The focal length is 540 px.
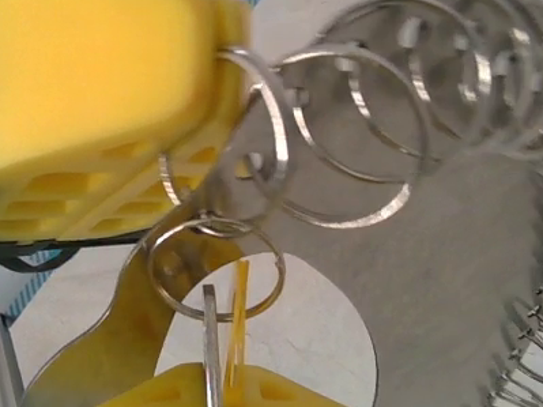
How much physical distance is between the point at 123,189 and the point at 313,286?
336 millimetres

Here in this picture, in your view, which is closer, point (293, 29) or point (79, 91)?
point (79, 91)

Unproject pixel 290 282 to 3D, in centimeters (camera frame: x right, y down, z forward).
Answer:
(1.4, 6.1, 42.0)

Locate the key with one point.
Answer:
[212,361]

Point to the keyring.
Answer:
[449, 236]

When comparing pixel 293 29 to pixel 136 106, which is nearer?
pixel 136 106

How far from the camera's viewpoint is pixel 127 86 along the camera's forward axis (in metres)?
0.059

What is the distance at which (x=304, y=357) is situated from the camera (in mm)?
376

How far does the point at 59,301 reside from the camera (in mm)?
619

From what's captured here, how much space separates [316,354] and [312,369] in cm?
1.0

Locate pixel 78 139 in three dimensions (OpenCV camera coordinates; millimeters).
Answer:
(-23, -7, 60)

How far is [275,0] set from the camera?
26.54 inches

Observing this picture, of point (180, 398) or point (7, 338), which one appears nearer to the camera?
point (180, 398)

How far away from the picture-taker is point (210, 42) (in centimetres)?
6.0

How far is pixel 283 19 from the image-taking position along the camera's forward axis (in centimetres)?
63.7

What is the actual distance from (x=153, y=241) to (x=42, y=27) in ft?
0.186

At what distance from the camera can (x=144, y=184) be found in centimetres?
7.9

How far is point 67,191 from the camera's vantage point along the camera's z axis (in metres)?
0.074
